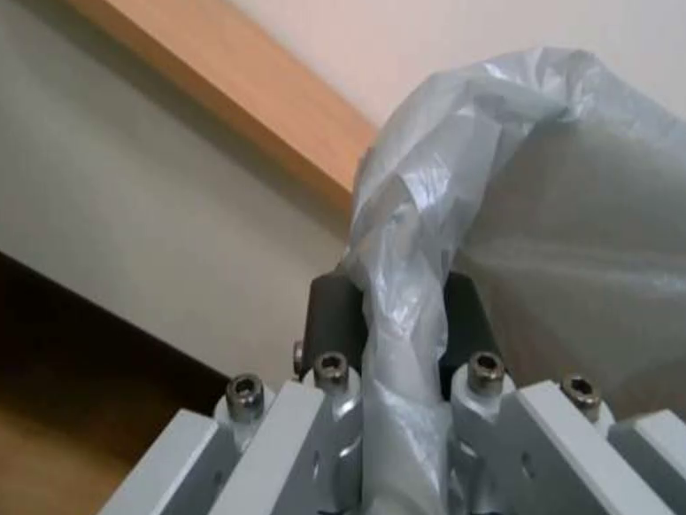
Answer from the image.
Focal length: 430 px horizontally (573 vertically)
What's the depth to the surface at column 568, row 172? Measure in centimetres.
Close to 11.2 cm.
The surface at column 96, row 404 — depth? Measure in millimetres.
Estimated at 512 mm.
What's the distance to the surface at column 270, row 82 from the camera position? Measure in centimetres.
Its depth is about 35.9 cm.
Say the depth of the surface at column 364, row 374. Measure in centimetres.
10.1 cm or so.
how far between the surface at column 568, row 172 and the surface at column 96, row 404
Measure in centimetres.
~55.4 cm
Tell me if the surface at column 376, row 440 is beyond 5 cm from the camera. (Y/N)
Y
